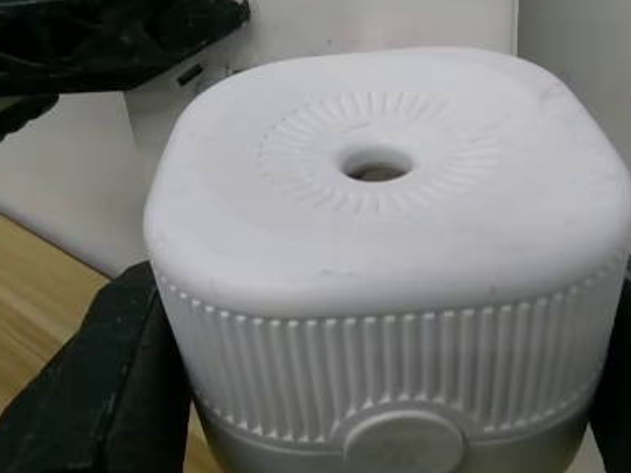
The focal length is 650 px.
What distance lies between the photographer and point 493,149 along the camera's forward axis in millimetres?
77

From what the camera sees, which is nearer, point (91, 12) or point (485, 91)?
point (485, 91)

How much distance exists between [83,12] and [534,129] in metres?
0.095

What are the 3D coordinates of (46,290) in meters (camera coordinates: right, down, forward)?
(-0.189, 0.038, 0.458)

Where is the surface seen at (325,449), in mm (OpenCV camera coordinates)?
(1, 23, 72)

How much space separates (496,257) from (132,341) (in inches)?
1.63

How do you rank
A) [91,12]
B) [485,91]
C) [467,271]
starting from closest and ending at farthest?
[467,271] < [485,91] < [91,12]

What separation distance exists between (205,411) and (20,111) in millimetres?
114

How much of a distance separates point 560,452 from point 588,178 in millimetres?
34

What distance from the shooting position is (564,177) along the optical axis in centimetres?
7.0

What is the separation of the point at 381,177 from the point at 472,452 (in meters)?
0.035

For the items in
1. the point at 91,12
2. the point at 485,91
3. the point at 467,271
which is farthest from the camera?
the point at 91,12

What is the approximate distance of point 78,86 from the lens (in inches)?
5.61

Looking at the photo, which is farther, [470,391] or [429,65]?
[429,65]

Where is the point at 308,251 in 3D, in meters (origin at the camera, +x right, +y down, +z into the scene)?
(-0.001, 0.001, 0.064)

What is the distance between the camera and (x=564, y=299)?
2.53 inches

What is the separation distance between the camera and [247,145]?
8.3 centimetres

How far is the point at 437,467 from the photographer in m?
0.073

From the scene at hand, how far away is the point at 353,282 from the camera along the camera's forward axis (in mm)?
62

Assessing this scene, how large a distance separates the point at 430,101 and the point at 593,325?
3.7 cm

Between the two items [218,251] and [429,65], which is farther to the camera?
[429,65]

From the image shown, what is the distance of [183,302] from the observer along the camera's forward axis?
0.224ft

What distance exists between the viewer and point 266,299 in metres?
0.063
